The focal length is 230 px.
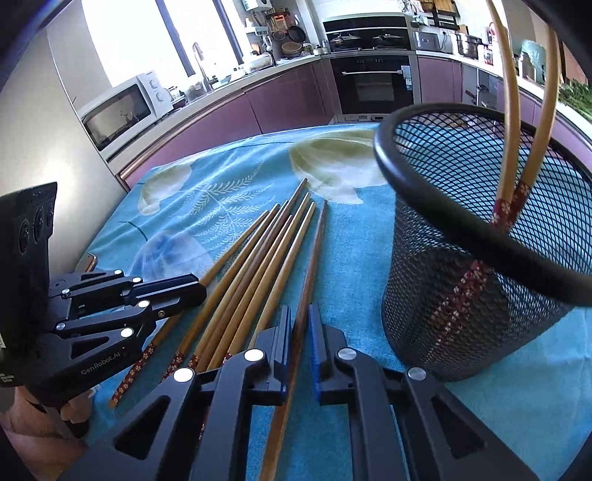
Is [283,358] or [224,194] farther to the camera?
[224,194]

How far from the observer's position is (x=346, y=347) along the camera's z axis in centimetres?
8.3

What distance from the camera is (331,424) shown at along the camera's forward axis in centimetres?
8.8

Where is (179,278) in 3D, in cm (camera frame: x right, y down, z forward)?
(-8.9, 1.7, 15.3)

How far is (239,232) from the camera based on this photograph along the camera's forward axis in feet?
0.634

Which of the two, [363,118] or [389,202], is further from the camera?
[363,118]

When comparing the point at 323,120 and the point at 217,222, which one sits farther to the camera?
the point at 323,120

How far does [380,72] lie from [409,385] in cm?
236.9

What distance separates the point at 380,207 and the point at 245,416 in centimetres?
16.4

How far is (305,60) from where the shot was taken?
132.5cm

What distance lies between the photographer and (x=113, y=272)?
13.9cm

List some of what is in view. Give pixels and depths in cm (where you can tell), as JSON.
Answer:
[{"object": "lone darker chopstick", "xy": [313, 259], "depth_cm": 15.1}, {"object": "black mesh holder", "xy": [461, 296]}]

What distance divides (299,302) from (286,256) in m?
0.038

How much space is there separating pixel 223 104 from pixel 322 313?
3.218 ft

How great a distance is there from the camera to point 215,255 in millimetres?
185

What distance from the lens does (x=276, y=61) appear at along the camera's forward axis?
159.7 cm

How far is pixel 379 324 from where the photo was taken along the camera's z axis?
0.379 feet

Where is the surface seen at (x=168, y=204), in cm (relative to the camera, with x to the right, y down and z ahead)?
(-18.3, -7.3, 27.6)
